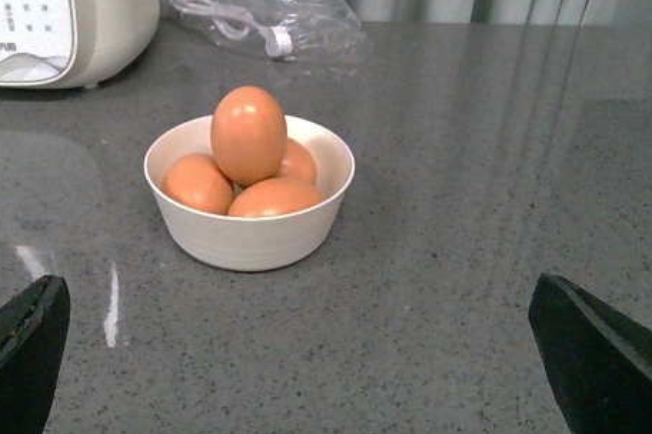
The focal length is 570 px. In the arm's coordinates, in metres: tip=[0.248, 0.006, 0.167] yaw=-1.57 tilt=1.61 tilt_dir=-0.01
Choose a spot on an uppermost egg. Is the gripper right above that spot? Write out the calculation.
Uppermost egg: pixel (249, 120)
Where the gripper would land: below the picture
Error right in the picture ≈ -0.006 m
Error up in the picture ≈ 0.204 m
Picture right, in the arm's axes = (cos(yaw), sin(yaw)) = (cos(-1.57), sin(-1.57)) = (0.001, -1.000)
Picture up, in the arm's axes = (-sin(yaw), cos(yaw)) = (1.000, 0.001)
Move = error right × picture right + error up × picture up = -0.006 × (0.001, -1.000) + 0.204 × (1.000, 0.001) = (0.204, 0.006) m
Target = tip + move = (0.248, 0.006) + (0.204, 0.006) = (0.452, 0.012) m
Distance to move = √(0.204² + 0.006²) = 0.204 m
Lined up (within 0.02 m)? 0.204 ≥ 0.02, so no
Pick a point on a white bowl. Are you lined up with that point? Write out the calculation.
White bowl: pixel (233, 243)
Where the gripper would land: below the picture
Error right in the picture ≈ -0.015 m
Error up in the picture ≈ 0.163 m
Picture right, in the arm's axes = (cos(yaw), sin(yaw)) = (cos(-1.57), sin(-1.57)) = (0.001, -1.000)
Picture up, in the arm's axes = (-sin(yaw), cos(yaw)) = (1.000, 0.001)
Move = error right × picture right + error up × picture up = -0.015 × (0.001, -1.000) + 0.163 × (1.000, 0.001) = (0.163, 0.015) m
Target = tip + move = (0.248, 0.006) + (0.163, 0.015) = (0.411, 0.021) m
Distance to move = √(0.163² + 0.015²) = 0.164 m
Lined up (within 0.02 m)? 0.164 ≥ 0.02, so no
